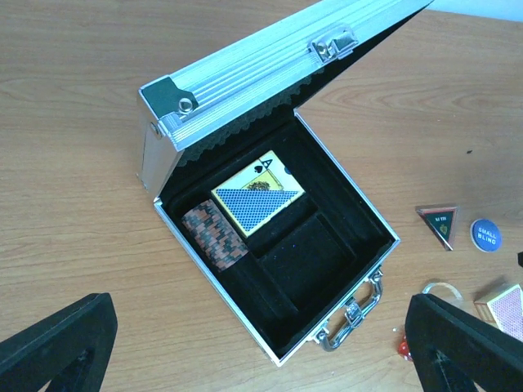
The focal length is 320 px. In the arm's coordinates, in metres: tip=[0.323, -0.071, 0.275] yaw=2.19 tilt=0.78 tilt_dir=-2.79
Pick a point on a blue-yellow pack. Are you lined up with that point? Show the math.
Blue-yellow pack: at (257, 194)
Going straight down, the gripper lands at: (195, 304)
Offset right in the image ≈ 0.060 m
Offset up in the image ≈ 0.119 m
Image right, in the arm's axes = (cos(yaw), sin(yaw)) = (cos(2.19), sin(2.19)) = (-0.580, 0.814)
Image up, in the arm's axes = (-sin(yaw), cos(yaw)) = (-0.814, -0.580)
Move = offset right × image right + offset up × image up = 0.060 × (-0.580, 0.814) + 0.119 × (-0.814, -0.580) = (-0.132, -0.020) m
Goal = tip + move = (0.323, -0.071) + (-0.132, -0.020) = (0.191, -0.091) m
Length of the move = √((-0.132)² + (-0.020)²) = 0.134 m
Lined up (within 0.02 m)? 0.134 ≥ 0.02, so no
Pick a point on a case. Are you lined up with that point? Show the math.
Case: at (310, 253)
Going straight down, the gripper lands at: (195, 304)
Offset right in the image ≈ 0.126 m
Offset up in the image ≈ 0.056 m
Image right, in the arm's axes = (cos(yaw), sin(yaw)) = (cos(2.19), sin(2.19)) = (-0.580, 0.814)
Image up, in the arm's axes = (-sin(yaw), cos(yaw)) = (-0.814, -0.580)
Move = offset right × image right + offset up × image up = 0.126 × (-0.580, 0.814) + 0.056 × (-0.814, -0.580) = (-0.119, 0.070) m
Goal = tip + move = (0.323, -0.071) + (-0.119, 0.070) = (0.204, -0.001) m
Length of the move = √((-0.119)² + 0.070²) = 0.138 m
Lined up (within 0.02 m)? 0.138 ≥ 0.02, so no
